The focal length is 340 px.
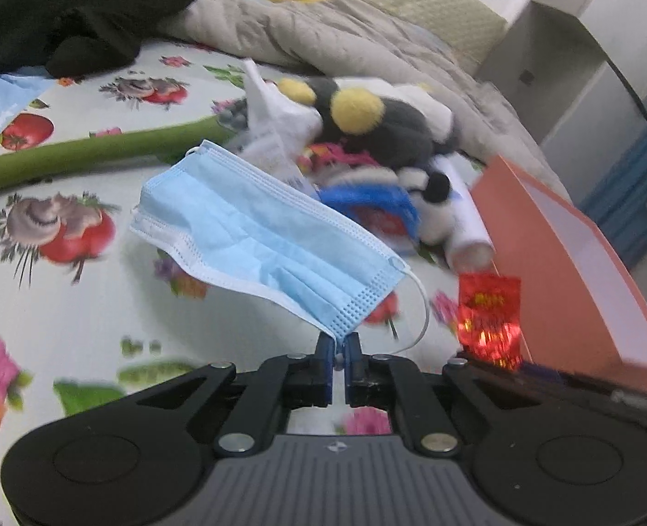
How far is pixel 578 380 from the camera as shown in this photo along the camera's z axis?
0.18m

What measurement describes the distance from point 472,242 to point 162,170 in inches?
13.33

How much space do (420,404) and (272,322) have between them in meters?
0.18

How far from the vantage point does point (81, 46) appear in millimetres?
297

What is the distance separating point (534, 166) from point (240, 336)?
2.940 feet

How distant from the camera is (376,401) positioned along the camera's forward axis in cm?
9.8

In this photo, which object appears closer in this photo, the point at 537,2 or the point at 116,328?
the point at 116,328

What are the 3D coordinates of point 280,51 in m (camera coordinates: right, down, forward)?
(-0.087, -0.407, 0.569)

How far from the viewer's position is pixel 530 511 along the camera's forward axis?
35mm

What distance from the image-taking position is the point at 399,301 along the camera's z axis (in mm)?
316

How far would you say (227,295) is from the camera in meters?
0.24

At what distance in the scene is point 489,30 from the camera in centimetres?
151.6

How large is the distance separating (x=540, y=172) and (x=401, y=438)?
0.98 meters

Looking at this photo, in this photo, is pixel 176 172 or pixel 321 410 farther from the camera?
pixel 321 410

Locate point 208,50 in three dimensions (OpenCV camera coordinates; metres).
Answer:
(-0.224, -0.403, 0.537)

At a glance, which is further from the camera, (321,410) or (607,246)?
(607,246)

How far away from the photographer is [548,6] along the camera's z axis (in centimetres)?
119.0

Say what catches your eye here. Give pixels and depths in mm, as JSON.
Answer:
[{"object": "floral bed sheet", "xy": [64, 294], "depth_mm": 180}]
